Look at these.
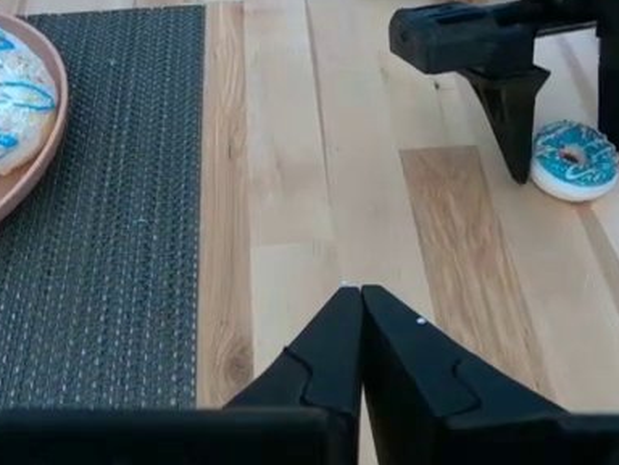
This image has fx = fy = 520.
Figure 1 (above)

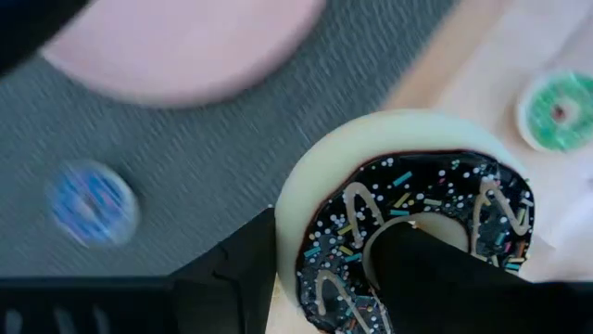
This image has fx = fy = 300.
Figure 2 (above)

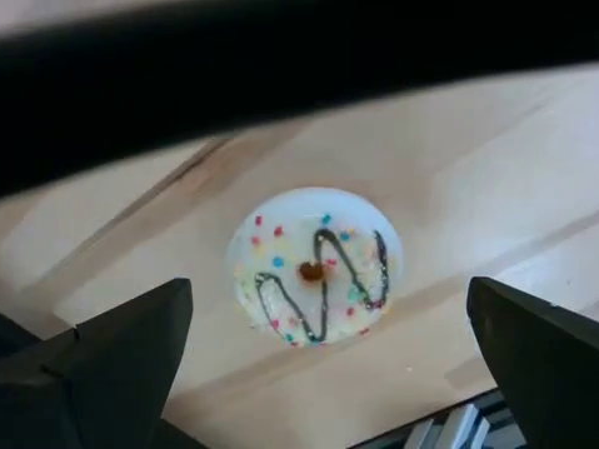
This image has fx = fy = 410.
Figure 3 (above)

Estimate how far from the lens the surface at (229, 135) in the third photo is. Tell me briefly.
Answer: Around 109 mm.
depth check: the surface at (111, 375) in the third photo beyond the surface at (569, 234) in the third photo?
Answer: no
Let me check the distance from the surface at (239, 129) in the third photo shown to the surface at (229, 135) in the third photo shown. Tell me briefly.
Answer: Best guess: 3 mm.
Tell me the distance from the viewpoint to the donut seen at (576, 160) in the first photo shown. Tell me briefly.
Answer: Estimated at 277 mm.
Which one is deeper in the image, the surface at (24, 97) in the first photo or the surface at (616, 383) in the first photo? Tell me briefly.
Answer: The surface at (24, 97) in the first photo lies farther out.
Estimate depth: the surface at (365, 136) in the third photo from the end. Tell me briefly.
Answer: Depth: 308 mm.
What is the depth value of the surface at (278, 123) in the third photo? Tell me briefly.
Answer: Estimated at 107 mm.
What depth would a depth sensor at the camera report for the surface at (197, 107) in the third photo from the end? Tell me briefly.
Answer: It's roughly 319 mm from the lens.
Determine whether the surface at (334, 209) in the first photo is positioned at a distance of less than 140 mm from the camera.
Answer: no
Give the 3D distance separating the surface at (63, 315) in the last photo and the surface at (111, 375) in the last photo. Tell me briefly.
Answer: About 100 mm.
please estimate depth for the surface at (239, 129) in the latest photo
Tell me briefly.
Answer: Depth: 108 mm.
